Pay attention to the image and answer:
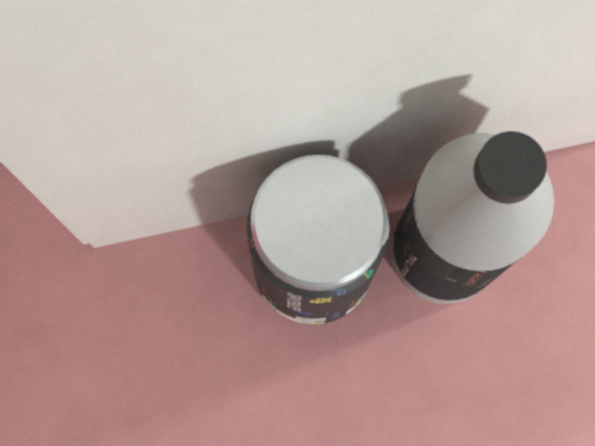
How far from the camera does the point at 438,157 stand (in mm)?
490

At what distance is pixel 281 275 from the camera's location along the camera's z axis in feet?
1.595

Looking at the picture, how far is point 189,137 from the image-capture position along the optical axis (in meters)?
0.457

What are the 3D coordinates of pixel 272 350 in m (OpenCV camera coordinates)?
(-0.015, 0.079, 0.609)

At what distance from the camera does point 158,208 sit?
22.27 inches

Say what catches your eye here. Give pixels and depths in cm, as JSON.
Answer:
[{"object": "jar", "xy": [316, 238], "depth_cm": 48.8}]

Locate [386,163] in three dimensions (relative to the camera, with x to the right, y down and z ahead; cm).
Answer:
(5.2, -3.5, 57.9)

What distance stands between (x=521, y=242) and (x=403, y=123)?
0.088 metres

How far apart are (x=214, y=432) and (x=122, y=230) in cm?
13.4

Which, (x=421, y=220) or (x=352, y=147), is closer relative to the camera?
(x=421, y=220)

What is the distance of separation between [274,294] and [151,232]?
0.117 metres

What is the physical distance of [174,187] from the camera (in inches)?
20.90

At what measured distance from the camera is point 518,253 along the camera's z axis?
1.580 ft

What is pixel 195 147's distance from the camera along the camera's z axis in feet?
1.553

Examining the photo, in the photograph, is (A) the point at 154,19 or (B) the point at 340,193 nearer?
(A) the point at 154,19

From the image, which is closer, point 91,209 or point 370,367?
point 91,209

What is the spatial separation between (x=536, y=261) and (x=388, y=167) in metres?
0.117

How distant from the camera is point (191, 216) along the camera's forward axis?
0.601 m
